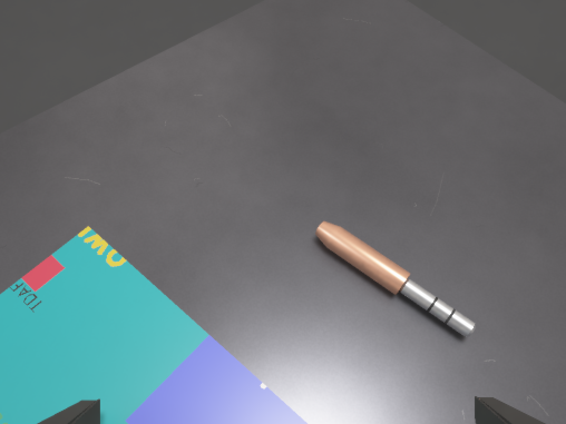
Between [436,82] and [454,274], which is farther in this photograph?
[436,82]

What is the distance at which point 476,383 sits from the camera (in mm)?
186

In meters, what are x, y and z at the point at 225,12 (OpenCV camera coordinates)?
(-0.032, -0.112, 0.290)

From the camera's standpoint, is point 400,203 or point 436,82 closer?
point 400,203

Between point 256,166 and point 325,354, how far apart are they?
8.9 cm

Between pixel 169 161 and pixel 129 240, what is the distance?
0.04m

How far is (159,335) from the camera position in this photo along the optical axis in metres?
0.17

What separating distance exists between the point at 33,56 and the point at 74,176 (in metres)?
0.08

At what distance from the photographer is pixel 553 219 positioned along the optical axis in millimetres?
227

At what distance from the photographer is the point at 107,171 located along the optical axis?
0.23m

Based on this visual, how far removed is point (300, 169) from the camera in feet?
0.76

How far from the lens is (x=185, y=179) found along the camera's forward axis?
8.87 inches

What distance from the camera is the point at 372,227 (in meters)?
0.22

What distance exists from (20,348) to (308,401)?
0.320 feet

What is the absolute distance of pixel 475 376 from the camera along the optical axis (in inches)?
7.36

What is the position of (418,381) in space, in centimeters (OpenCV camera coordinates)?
(4.9, 6.1, 18.5)
